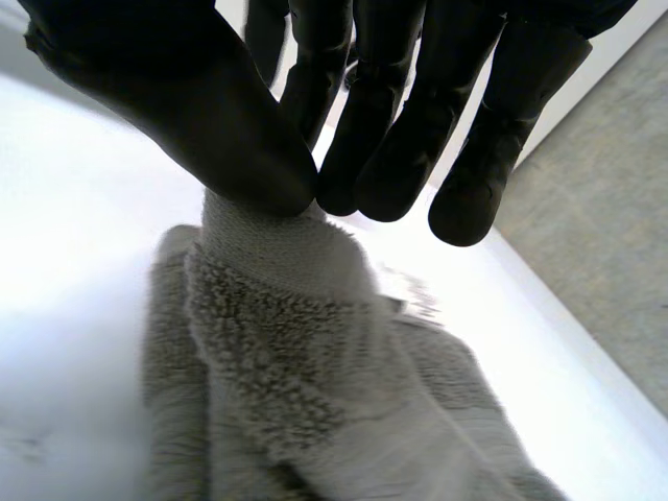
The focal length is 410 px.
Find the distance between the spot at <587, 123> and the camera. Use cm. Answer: Somewhere near 72.7 cm.
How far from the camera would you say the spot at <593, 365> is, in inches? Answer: 19.9 in or so.
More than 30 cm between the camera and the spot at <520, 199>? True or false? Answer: True
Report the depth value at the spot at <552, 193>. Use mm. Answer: The depth is 743 mm.
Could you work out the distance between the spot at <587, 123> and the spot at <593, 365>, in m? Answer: Straight line: 0.449 m.
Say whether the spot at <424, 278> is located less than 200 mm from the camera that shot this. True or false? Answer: False
